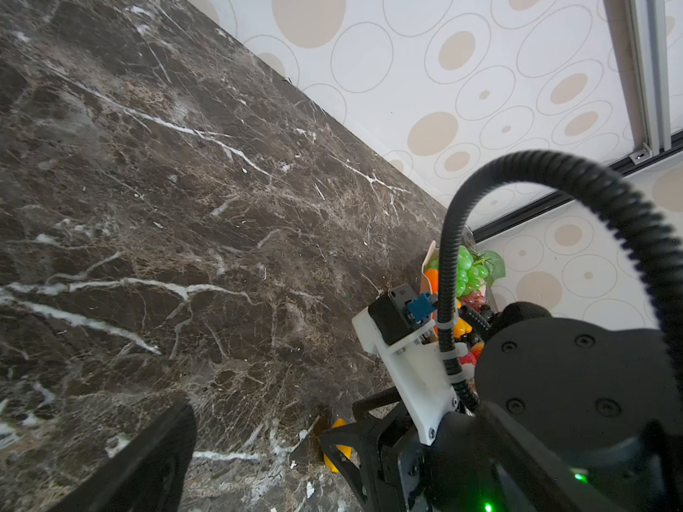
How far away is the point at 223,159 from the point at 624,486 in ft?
1.169

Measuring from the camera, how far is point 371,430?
195 millimetres

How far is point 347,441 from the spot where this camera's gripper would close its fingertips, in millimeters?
149

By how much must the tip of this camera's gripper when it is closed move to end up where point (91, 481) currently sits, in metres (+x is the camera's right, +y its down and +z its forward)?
(-0.052, -0.004, -0.033)

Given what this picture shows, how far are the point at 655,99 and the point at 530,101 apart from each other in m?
0.219

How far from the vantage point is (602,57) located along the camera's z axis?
514 millimetres

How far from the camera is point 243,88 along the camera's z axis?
38.4 cm

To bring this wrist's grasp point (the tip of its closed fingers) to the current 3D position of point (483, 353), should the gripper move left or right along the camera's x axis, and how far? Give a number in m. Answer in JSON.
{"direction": "right", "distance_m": 0.070}

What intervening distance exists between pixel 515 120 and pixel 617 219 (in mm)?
666

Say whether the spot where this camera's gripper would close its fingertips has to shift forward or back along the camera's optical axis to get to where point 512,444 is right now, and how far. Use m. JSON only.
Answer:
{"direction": "back", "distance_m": 0.018}

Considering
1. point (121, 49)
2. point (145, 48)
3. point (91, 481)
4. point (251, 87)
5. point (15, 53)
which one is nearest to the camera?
point (91, 481)

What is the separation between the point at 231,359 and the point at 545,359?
0.218 metres

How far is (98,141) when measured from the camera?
22.9cm

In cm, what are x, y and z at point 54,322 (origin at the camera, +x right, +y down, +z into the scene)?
(-17.8, 3.9, 17.2)

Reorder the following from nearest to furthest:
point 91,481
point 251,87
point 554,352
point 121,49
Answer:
1. point 91,481
2. point 554,352
3. point 121,49
4. point 251,87

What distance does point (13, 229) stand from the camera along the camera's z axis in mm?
174

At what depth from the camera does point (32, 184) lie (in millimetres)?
189

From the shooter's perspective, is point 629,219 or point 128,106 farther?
point 128,106

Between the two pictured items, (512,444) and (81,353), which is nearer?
(512,444)

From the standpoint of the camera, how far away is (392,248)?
1.662ft

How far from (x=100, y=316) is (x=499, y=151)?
0.767 meters

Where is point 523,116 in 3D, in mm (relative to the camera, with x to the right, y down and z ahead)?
(377, -270, 603)

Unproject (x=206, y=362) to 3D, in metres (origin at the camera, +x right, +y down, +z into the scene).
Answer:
(-0.108, 0.079, 0.225)

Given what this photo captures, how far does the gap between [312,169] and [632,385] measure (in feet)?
1.288

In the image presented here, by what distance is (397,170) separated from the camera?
658 mm

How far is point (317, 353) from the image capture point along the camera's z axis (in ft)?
1.003
